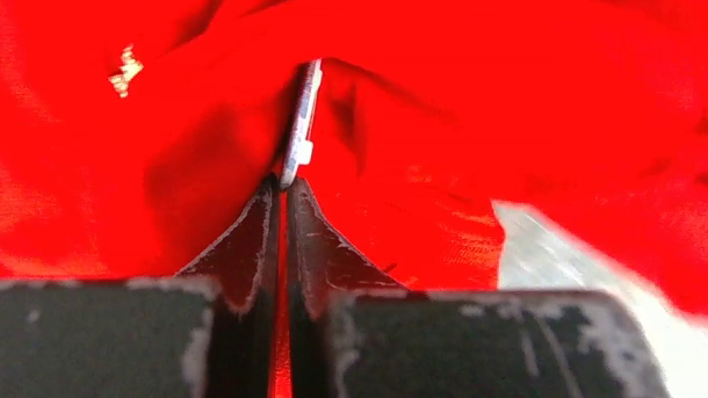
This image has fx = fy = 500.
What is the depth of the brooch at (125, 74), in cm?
16.7
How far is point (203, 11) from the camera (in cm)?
14.4
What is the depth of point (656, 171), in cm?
14.1
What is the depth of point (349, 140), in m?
0.154
